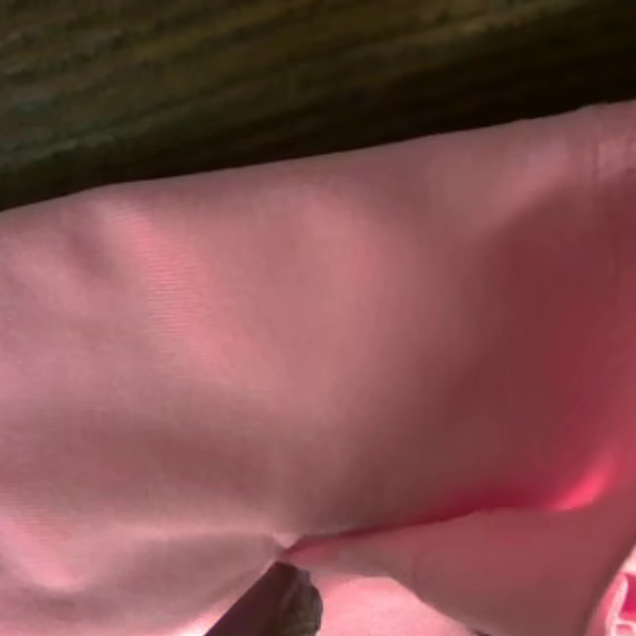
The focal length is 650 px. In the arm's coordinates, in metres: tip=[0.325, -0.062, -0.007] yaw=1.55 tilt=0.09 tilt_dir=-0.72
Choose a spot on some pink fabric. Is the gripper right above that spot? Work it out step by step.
Pink fabric: pixel (391, 357)
Spot straight below the gripper: (395, 586)
Gap right in the picture: about -0.001 m
Gap up in the picture: about 0.039 m
Picture right, in the arm's axes = (cos(yaw), sin(yaw)) = (cos(1.55), sin(1.55)) = (0.021, 1.000)
Picture up, in the arm's axes = (-sin(yaw), cos(yaw)) = (-1.000, 0.021)
Move = gap right * picture right + gap up * picture up = -0.001 * (0.021, 1.000) + 0.039 * (-1.000, 0.021) = (-0.039, 0.000) m
Target = tip + move = (0.325, -0.062) + (-0.039, 0.000) = (0.286, -0.062) m
Length of the move = sqrt((-0.039)^2 + 0.000^2) = 0.039 m
Lined up (within 0.02 m)? 0.039 >= 0.02, so no
